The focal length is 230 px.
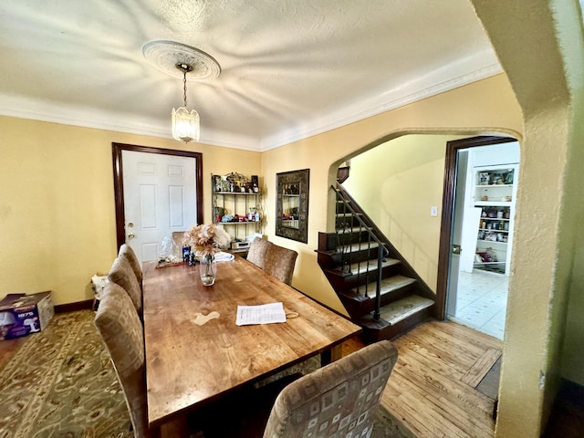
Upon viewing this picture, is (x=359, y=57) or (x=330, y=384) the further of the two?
(x=359, y=57)

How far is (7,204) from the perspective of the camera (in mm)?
2432

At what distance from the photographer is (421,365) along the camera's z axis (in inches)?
77.6

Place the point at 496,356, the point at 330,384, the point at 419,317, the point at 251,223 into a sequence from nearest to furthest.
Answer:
the point at 330,384, the point at 496,356, the point at 419,317, the point at 251,223

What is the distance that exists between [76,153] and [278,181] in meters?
2.54

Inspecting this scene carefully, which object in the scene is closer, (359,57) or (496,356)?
(359,57)

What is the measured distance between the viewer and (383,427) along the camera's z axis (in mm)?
1418

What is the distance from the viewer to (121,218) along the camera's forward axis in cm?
297

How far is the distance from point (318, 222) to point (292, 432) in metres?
2.38

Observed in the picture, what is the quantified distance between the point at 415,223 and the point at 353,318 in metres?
1.52

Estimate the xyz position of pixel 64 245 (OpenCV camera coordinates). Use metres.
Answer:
(-2.72, 0.32, 2.71)

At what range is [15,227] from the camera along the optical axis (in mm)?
2475

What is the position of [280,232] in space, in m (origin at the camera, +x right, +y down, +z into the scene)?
(-0.18, 0.21, 3.60)

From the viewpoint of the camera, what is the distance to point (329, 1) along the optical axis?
1200mm

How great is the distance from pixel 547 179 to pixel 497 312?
9.20 feet

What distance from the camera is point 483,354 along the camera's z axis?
2.12m

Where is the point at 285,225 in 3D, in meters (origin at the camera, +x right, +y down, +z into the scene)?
(-0.11, 0.11, 3.50)

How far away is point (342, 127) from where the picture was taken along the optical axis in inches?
102

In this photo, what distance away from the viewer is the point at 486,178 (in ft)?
15.6

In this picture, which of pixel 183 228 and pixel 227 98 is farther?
pixel 183 228

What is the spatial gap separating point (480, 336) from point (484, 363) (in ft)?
1.66

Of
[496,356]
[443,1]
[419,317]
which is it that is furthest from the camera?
[419,317]

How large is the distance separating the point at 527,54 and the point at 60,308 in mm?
4431
